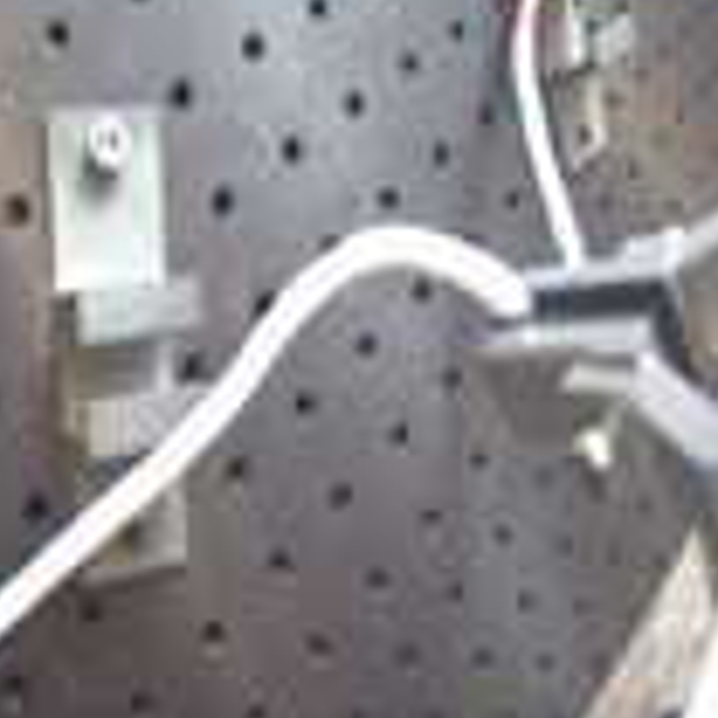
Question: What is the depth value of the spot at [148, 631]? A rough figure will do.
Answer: Roughly 18 cm

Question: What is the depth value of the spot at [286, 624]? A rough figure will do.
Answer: Roughly 20 cm

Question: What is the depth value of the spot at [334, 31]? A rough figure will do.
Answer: Roughly 21 cm

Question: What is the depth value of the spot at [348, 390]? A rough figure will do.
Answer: Roughly 21 cm

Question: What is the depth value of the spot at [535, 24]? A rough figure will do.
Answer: Roughly 25 cm

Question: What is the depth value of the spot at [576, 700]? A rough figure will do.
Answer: Roughly 28 cm

